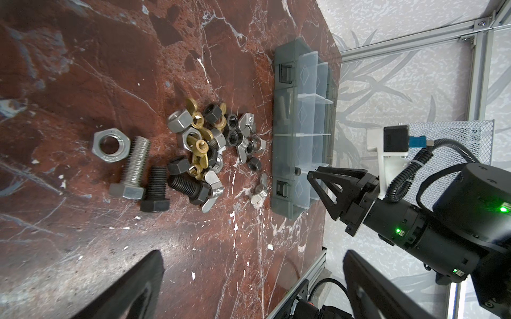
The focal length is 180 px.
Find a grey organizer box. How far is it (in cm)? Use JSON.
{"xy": [306, 90], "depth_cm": 35.2}
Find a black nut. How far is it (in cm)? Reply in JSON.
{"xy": [178, 165], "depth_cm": 17.7}
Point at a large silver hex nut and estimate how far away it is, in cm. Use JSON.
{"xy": [114, 133], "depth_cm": 14.0}
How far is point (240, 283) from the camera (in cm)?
30.5
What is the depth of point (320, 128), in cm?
40.6
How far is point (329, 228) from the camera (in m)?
0.73
